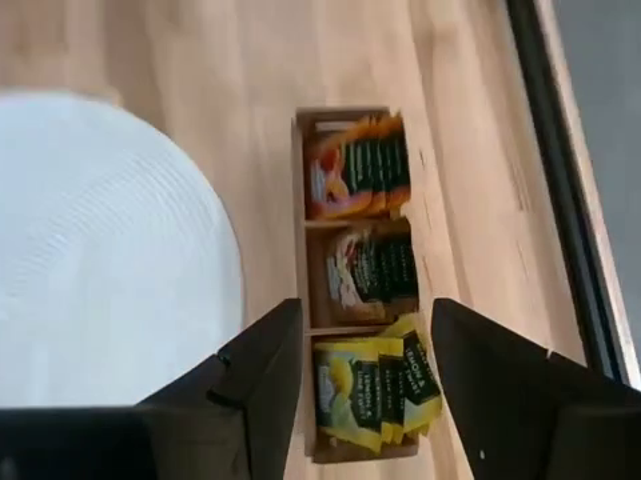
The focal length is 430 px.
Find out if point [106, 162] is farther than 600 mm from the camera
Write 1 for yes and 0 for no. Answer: 0
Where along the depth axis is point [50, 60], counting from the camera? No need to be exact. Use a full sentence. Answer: Relative to the camera, point [50, 60] sits at a depth of 370 mm.
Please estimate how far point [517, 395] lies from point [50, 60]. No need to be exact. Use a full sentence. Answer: Measured point to point, point [517, 395] and point [50, 60] are 436 mm apart.
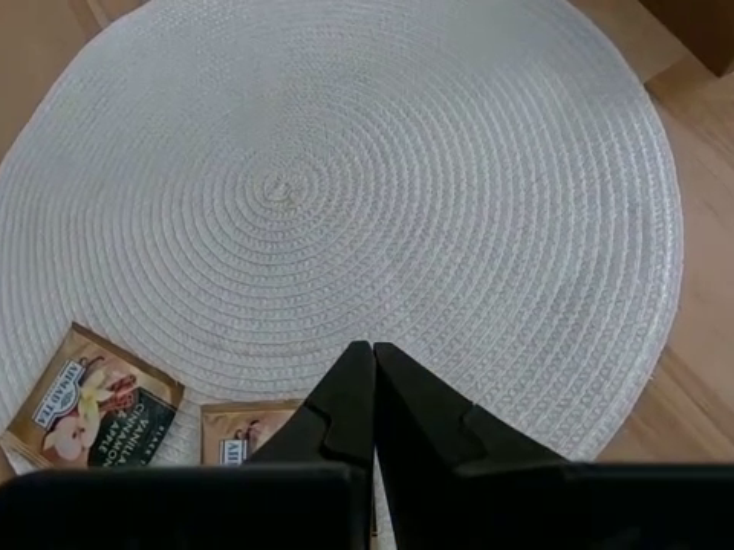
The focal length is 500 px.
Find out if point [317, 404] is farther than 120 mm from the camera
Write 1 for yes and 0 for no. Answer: 0
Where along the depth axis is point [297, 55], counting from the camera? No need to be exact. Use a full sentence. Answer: Relative to the camera, point [297, 55] sits at a depth of 288 mm.
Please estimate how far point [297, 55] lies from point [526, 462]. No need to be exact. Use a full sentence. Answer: Measured point to point, point [297, 55] and point [526, 462] are 280 mm apart.
